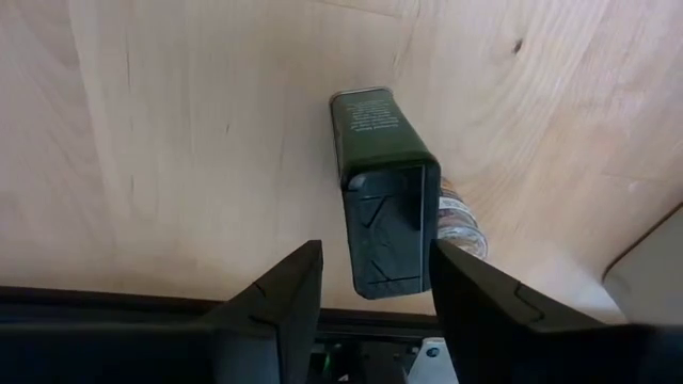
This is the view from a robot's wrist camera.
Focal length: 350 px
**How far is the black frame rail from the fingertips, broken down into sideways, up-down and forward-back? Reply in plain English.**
Roughly 5.2 inches to the left, 3.9 inches down and 3.6 inches forward.

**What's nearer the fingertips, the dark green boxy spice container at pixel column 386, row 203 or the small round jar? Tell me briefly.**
I'd say the dark green boxy spice container.

